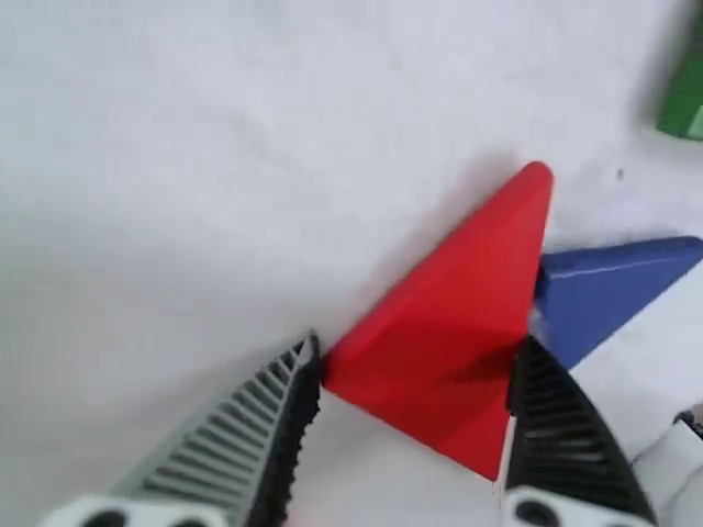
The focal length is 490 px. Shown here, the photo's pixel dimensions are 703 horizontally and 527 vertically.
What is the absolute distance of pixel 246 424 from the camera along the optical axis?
94mm

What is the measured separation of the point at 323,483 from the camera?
0.147 metres

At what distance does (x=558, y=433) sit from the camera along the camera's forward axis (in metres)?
0.092

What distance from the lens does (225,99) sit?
86 mm

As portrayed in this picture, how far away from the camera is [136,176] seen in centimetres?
8.9

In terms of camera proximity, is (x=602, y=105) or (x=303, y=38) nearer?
(x=303, y=38)

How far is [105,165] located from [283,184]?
0.102ft

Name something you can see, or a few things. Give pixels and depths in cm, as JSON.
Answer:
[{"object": "red triangle", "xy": [450, 342], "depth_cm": 11.9}]

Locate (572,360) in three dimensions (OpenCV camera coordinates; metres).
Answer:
(0.063, 0.028, 0.142)

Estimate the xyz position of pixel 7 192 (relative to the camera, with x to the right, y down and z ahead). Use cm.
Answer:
(-5.8, -1.2, 8.3)

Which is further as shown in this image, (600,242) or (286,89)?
(600,242)

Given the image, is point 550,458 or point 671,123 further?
point 671,123

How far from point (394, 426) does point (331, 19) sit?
0.098 meters

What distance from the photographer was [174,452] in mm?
88

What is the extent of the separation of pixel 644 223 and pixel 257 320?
0.339ft

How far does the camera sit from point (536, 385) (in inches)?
4.14

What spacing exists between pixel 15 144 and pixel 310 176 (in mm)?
49

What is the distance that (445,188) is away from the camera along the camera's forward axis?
0.107 metres
